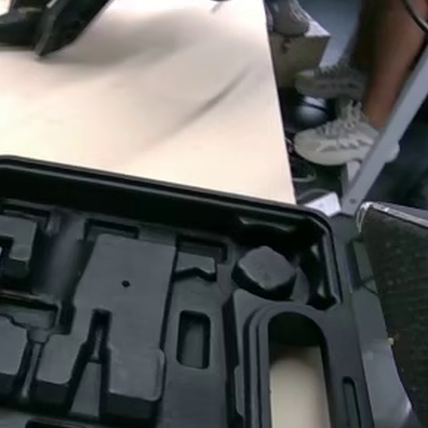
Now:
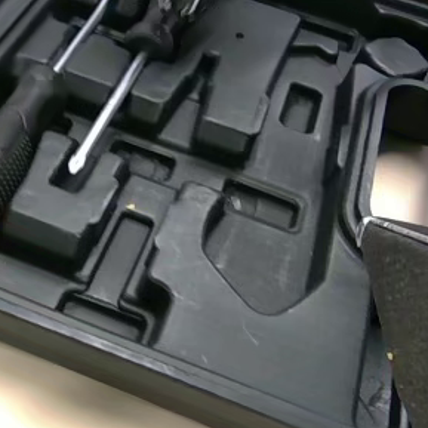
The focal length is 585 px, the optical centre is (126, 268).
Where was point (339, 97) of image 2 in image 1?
[226, 321]
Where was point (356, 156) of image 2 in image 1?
[252, 403]
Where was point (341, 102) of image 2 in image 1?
[229, 330]
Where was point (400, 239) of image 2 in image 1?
on the gripper
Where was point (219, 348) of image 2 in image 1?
out of view
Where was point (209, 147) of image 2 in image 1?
[118, 417]
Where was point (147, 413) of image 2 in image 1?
out of view
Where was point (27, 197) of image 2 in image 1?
out of view
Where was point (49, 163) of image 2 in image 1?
out of view
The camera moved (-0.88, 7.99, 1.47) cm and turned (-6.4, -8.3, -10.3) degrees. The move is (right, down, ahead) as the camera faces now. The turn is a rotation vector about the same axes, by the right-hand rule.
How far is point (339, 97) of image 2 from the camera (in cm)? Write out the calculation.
Match in image 1: (226, 321)
Lens distortion: small
With the camera's turn undone = (226, 321) rotated by (6.4, 8.3, 10.3) degrees = (309, 282)
Shift in y = 282 − 97 = 185 px
Pixels from centre = 282 − 268 = 14 px
Depth = (focal length × move down − pixels from centre × move ahead) / shift = (585 × 7.99 − 14 × 1.47) / 185 = (4674.15 − 20.58) / 185 = 4653.57 / 185 = 25.2 cm
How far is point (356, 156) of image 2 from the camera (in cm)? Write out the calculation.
Match in image 1: (252, 403)
Lens distortion: small
With the camera's turn undone = (252, 403) rotated by (6.4, 8.3, 10.3) degrees = (319, 368)
Shift in y = 368 − 156 = 212 px
Pixels from centre = 368 − 268 = 100 px
Depth = (focal length × move down − pixels from centre × move ahead) / shift = (585 × 7.99 − 100 × 1.47) / 212 = (4674.15 − 147) / 212 = 4527.15 / 212 = 21.4 cm
